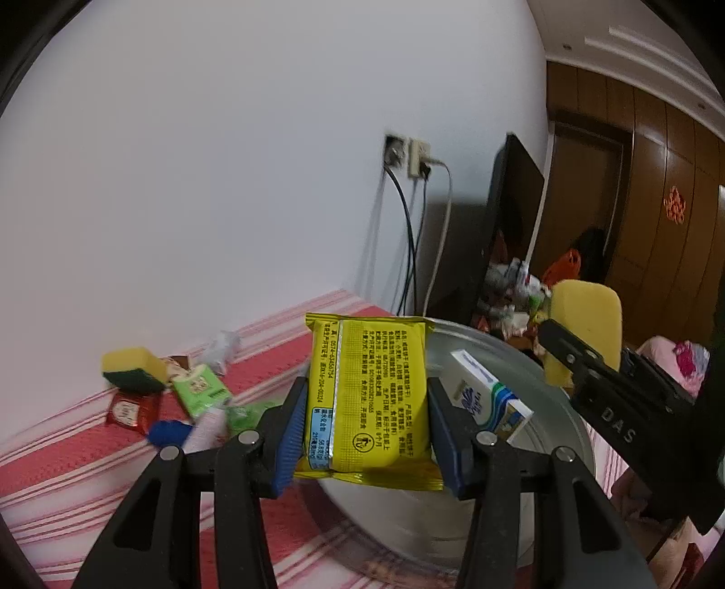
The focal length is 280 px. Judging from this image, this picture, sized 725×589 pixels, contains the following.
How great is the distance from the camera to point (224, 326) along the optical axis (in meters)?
0.36

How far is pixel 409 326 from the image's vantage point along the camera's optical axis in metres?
0.13

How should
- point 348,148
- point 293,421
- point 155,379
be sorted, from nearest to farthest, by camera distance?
point 293,421 < point 155,379 < point 348,148

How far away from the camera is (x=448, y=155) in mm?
649

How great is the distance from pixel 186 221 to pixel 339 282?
0.30 metres

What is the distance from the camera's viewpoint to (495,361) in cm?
29.7

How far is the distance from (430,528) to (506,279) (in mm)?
1211

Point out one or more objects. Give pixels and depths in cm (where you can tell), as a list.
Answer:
- yellow packet (369, 403): 10.9 cm
- box (487, 397): 23.3 cm
- striped cloth (68, 453)
- basin (538, 412): 24.2 cm

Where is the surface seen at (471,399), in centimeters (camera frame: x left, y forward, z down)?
(-10.3, 25.0, 8.6)

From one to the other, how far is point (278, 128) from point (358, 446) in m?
0.37

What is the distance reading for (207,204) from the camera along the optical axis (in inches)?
10.83

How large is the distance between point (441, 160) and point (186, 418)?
0.75 metres

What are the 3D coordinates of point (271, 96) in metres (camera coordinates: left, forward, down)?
(0.119, 0.266, -0.274)

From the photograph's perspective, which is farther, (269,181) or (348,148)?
(348,148)

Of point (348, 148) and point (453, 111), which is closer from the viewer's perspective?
point (348, 148)

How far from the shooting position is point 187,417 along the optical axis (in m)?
0.23

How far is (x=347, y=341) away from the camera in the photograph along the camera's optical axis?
12.6 cm

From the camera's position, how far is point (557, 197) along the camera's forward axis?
8.355 ft
